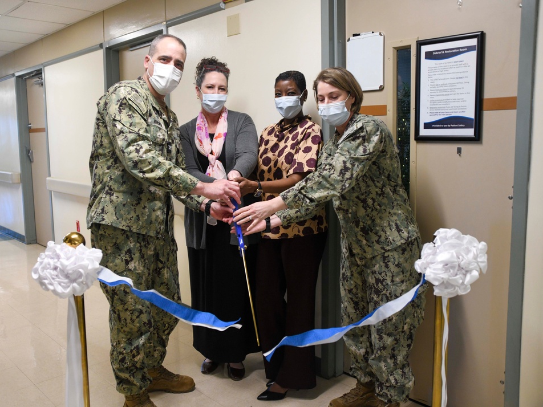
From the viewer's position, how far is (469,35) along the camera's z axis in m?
2.00

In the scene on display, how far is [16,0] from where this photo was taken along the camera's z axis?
3.96 m

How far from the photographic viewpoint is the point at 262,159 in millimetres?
2529

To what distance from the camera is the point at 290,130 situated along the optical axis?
245cm

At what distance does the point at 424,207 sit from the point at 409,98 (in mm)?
536

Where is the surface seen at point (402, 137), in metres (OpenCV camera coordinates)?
(0.65, -0.33, 2.34)

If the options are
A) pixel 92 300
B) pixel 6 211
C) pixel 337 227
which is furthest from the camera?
pixel 6 211

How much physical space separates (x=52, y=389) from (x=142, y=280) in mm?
1004

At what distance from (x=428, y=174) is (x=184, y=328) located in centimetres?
220

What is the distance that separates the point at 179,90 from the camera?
350cm

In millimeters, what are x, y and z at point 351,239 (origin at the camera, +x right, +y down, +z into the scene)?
(367, 167, 2164)

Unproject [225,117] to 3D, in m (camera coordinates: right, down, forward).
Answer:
(-0.26, -0.48, 2.60)

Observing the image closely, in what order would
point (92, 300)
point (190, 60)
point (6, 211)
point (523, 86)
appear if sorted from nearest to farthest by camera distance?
point (523, 86) < point (190, 60) < point (92, 300) < point (6, 211)

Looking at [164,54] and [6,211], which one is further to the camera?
[6,211]

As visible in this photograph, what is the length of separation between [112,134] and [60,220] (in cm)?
392

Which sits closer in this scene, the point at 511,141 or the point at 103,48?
the point at 511,141

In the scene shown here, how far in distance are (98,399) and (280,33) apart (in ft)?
7.41

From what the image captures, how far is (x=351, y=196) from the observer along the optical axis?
6.90ft

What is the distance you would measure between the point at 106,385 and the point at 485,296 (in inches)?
81.5

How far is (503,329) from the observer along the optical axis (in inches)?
80.6

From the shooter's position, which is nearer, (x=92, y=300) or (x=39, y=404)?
(x=39, y=404)

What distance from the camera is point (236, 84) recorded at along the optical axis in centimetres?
303

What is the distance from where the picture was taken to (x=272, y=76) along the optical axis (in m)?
2.77
